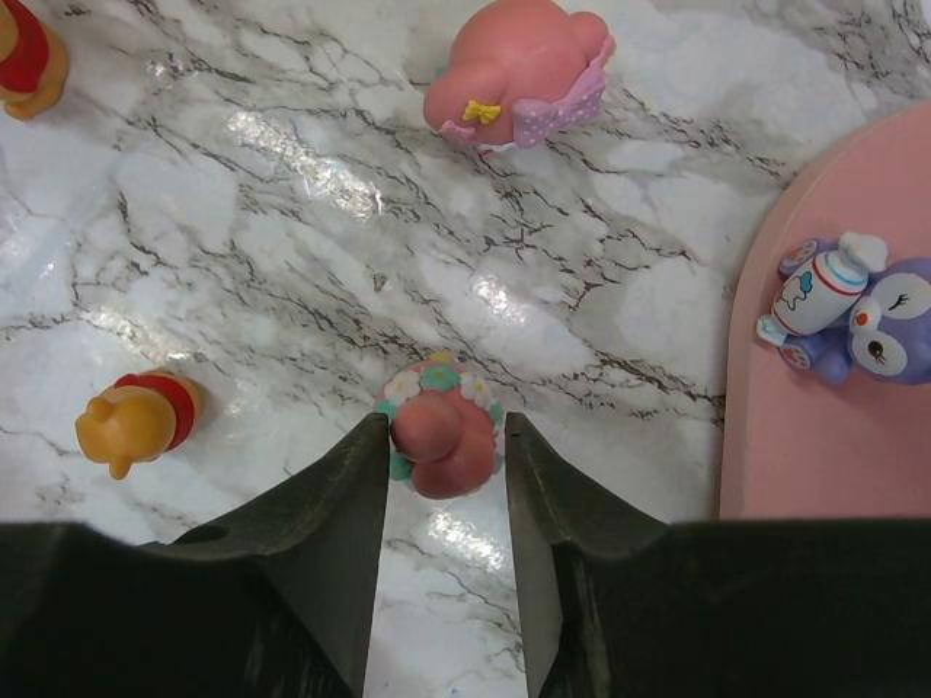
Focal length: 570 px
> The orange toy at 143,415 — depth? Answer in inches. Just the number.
6.6
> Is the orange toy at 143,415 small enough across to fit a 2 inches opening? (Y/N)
Y
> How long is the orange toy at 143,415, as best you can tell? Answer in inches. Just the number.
1.6
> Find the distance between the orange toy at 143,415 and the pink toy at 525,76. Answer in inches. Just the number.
5.7
